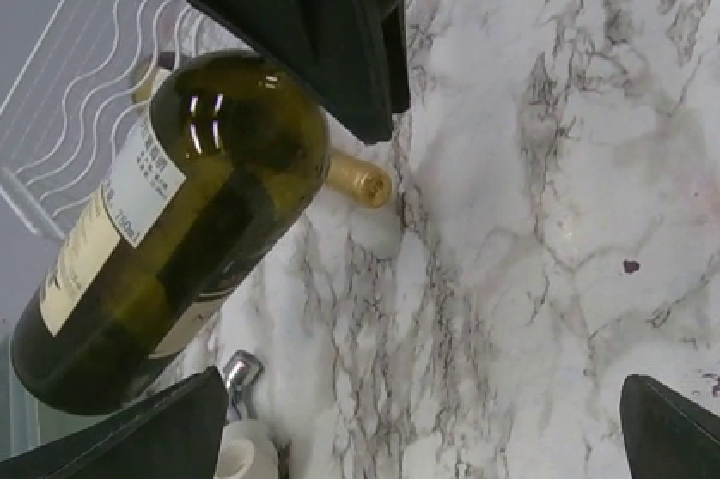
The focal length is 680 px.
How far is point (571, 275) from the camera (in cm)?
37.3
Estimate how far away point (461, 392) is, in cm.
39.1
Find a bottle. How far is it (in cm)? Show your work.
Location: (219, 165)
Edge pixels: (99, 186), (231, 291)
Size in the image = sqrt((231 - 99)^2 + (291 - 186)^2) = 169 px
Physical size ≈ 6.8 cm
Depth = focal length * physical size / size in the image = 680 * 6.8 / 169 = 27.4 cm
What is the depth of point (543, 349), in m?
0.37
